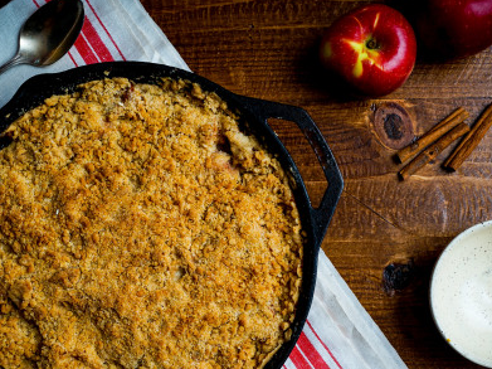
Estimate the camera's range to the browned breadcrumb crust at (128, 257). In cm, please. 46.6
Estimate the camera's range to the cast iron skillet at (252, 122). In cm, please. 47.9
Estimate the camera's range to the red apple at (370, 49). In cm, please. 51.5
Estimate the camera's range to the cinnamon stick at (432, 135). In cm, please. 54.5
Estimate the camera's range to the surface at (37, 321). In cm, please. 46.4
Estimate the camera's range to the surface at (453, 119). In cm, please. 54.8
